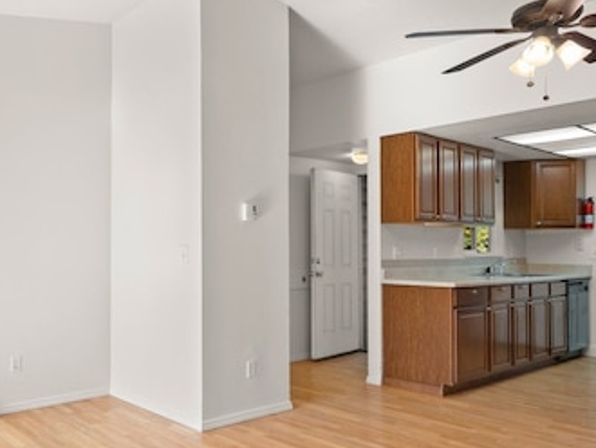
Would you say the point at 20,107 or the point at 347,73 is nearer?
the point at 20,107

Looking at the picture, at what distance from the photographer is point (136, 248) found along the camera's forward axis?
4.62 meters

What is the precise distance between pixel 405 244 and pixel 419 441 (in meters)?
2.50

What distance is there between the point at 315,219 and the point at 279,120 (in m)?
2.18

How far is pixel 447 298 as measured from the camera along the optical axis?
16.9 ft

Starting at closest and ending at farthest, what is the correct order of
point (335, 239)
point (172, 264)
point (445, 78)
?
point (172, 264)
point (445, 78)
point (335, 239)

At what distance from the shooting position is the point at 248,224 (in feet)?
14.2

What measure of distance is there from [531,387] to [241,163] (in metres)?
3.39

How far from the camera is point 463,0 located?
14.8 ft

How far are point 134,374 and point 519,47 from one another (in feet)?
12.6

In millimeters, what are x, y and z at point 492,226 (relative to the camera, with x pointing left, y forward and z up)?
(-2252, 7234, -58)

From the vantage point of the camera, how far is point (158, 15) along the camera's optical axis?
453 centimetres

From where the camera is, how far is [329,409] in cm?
457

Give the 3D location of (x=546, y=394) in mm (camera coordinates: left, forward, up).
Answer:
(-2121, 5214, -1487)

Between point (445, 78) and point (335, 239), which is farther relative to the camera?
point (335, 239)

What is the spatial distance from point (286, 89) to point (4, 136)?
222 centimetres

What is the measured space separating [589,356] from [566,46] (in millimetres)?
5250

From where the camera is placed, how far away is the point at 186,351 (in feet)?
13.4

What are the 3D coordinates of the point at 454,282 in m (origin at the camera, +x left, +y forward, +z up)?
(-1.30, 5.11, -0.51)

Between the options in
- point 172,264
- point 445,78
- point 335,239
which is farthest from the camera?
point 335,239

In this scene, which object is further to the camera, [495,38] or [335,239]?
[335,239]

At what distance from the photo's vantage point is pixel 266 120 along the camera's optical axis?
4521 millimetres

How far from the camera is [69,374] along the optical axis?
4.63 meters
